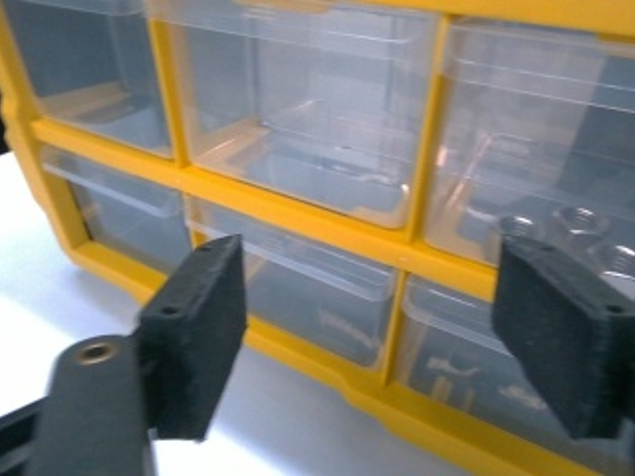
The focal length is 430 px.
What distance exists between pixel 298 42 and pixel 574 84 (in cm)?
8.5

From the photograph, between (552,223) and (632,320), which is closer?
(632,320)

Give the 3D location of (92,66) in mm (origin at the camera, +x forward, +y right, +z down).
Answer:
(219, -113, -86)

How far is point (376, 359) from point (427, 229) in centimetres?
9.2

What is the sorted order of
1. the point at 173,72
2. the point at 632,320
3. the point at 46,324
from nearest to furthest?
1. the point at 632,320
2. the point at 173,72
3. the point at 46,324

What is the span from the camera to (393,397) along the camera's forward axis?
221 millimetres

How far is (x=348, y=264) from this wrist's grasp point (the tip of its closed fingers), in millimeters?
74

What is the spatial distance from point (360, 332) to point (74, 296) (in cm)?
21.7

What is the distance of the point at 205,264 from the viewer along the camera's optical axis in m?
0.089

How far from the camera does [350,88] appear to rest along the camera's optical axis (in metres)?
0.152

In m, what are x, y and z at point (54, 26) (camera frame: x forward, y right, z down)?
(0.217, -0.130, -0.105)

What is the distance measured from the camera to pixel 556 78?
113 millimetres

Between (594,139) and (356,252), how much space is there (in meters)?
0.095

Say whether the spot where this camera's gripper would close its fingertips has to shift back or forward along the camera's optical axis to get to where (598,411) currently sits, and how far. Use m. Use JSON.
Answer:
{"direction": "back", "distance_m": 0.038}

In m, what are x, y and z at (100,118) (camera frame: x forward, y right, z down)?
(0.237, -0.117, -0.065)

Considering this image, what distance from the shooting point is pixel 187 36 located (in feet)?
0.587

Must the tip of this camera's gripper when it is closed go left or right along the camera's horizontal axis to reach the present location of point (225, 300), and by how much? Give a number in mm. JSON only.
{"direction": "left", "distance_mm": 32}

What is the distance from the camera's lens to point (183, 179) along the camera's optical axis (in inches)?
8.65

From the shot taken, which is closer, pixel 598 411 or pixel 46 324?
pixel 598 411

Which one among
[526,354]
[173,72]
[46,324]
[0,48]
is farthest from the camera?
[46,324]

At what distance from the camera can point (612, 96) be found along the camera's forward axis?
0.354 ft

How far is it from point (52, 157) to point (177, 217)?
0.316ft

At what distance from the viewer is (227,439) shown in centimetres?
22.9

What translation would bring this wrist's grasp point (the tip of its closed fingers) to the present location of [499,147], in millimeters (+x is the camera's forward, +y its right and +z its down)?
(25, 45, -36)

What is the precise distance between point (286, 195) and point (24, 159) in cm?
19.3

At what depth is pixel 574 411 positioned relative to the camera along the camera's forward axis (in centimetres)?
7.7
